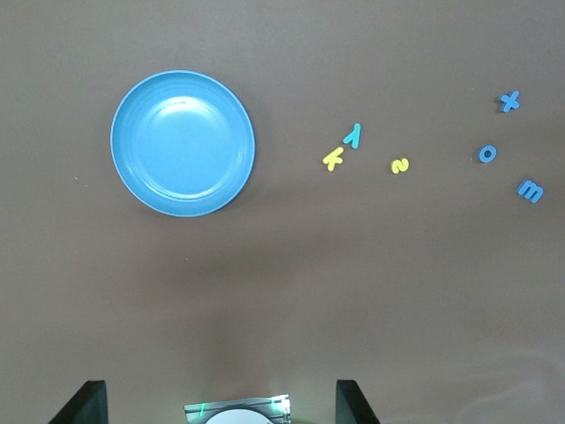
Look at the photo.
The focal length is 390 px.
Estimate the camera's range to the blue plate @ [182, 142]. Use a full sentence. In this image, the depth of the blue plate @ [182, 142] is roughly 550 mm.
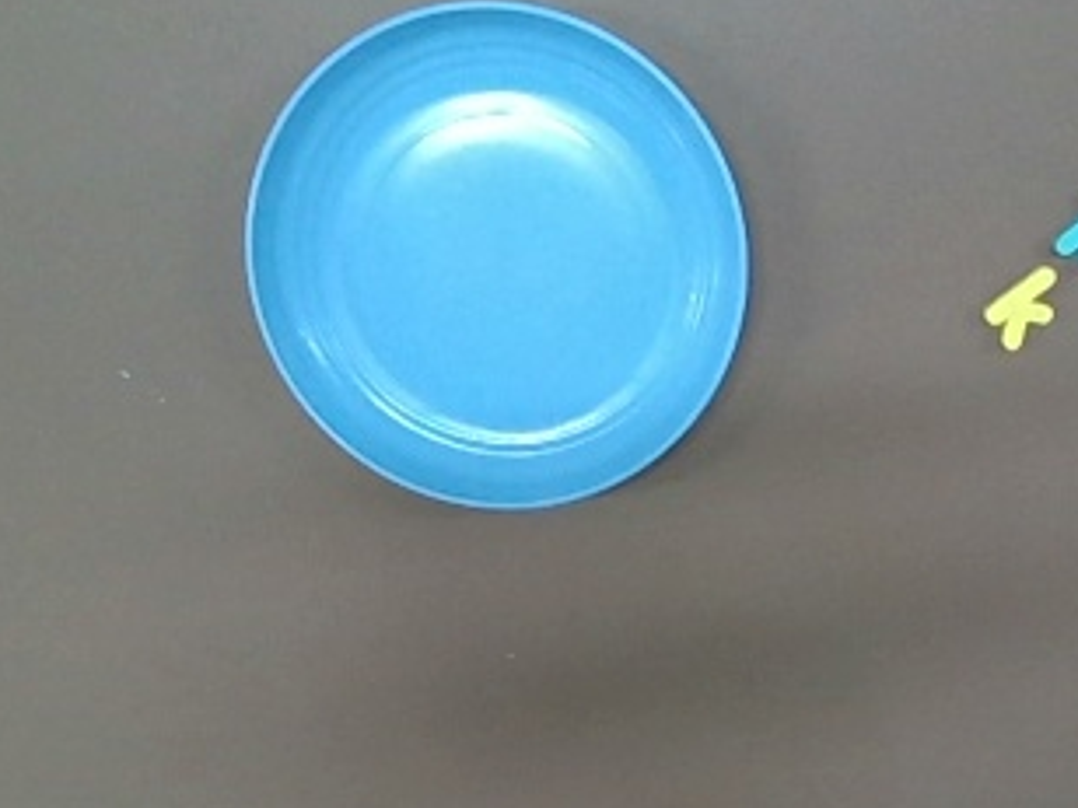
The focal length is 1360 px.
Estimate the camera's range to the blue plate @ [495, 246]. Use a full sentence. In this image, the depth of the blue plate @ [495, 246] is roughly 552 mm.
